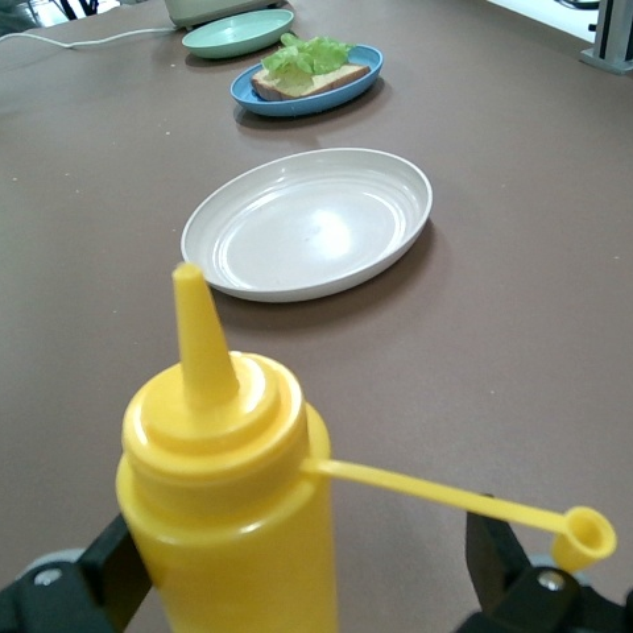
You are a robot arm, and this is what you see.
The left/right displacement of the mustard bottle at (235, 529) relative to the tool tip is 17 mm to the left.
